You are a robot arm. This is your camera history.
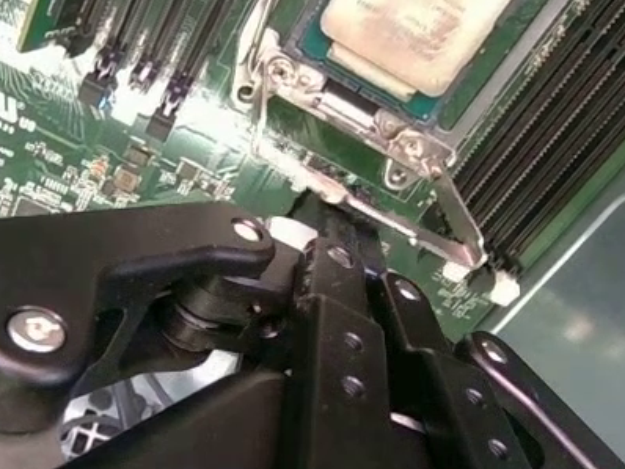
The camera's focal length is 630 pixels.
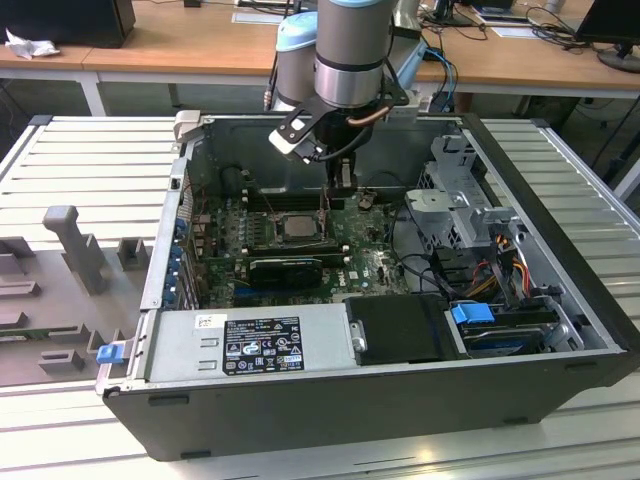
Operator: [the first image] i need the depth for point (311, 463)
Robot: approximately 65 millimetres
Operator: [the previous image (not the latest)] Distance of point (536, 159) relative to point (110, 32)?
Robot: approximately 136 millimetres
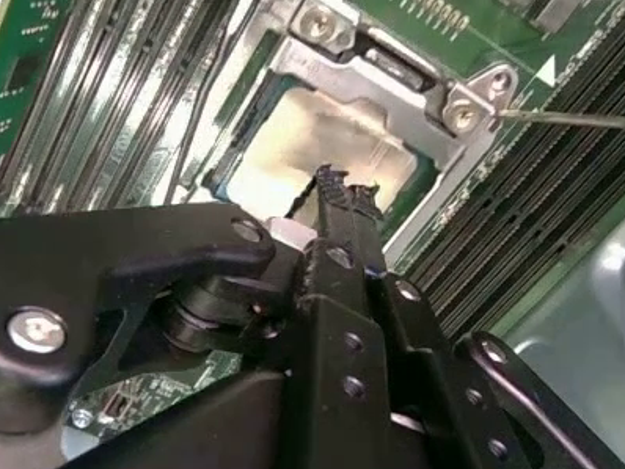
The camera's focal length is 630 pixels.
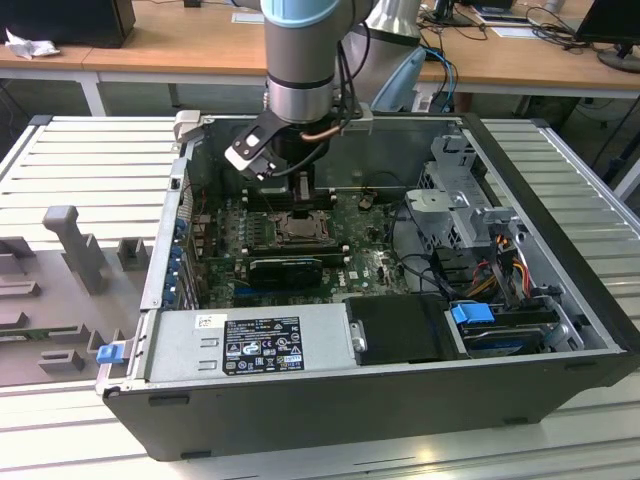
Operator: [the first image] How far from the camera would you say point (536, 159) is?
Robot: approximately 203 millimetres
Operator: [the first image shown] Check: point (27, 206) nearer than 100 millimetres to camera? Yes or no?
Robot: no
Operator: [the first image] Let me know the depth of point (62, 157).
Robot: approximately 198 millimetres
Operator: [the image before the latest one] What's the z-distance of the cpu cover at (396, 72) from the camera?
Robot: approximately 164 millimetres
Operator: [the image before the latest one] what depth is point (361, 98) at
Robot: approximately 165 millimetres
